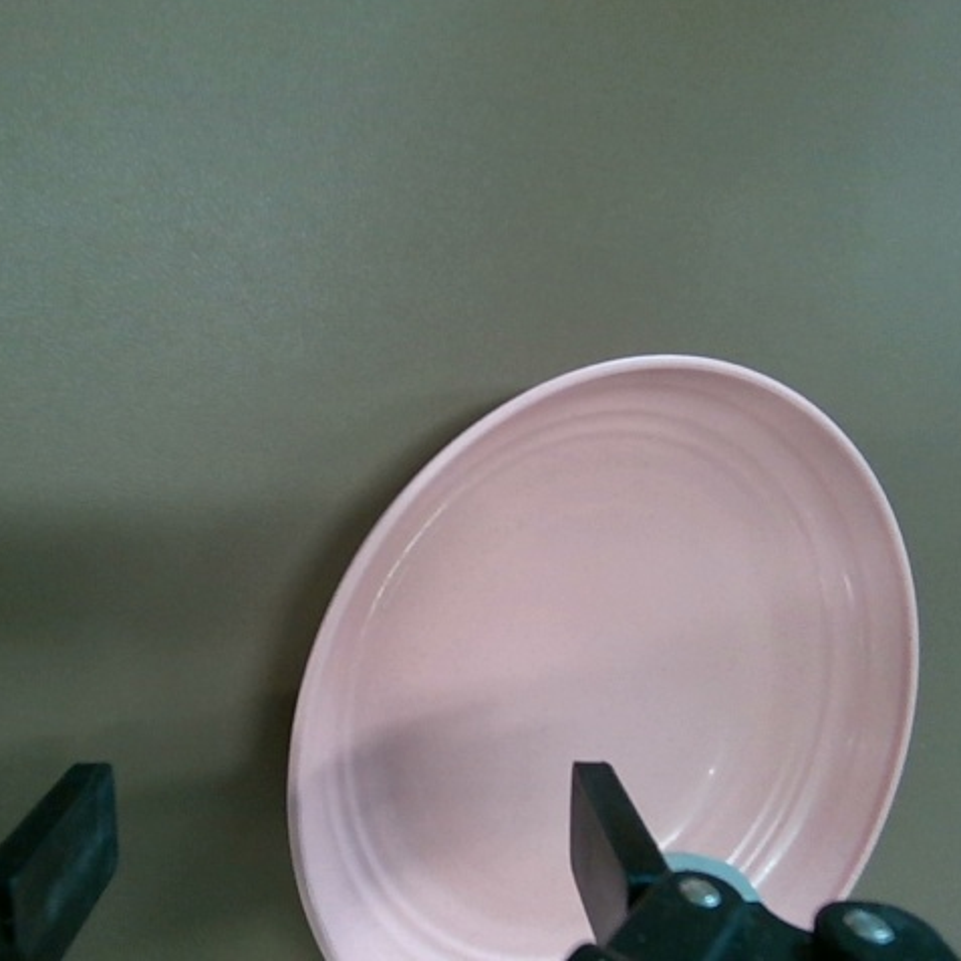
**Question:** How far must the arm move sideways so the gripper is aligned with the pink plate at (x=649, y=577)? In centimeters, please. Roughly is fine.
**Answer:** 8 cm right to line up with the pink plate at (x=649, y=577).

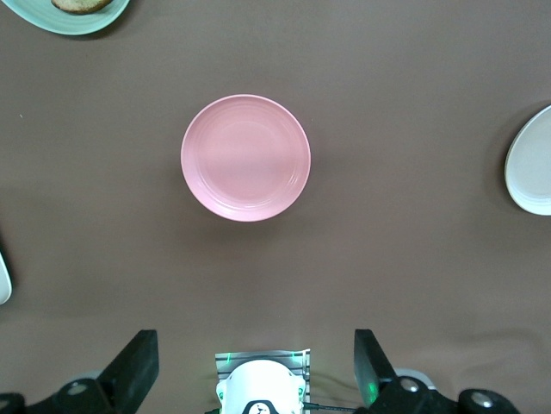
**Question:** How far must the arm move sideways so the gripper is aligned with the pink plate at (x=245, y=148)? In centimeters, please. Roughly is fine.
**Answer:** 4 cm left to line up with the pink plate at (x=245, y=148).

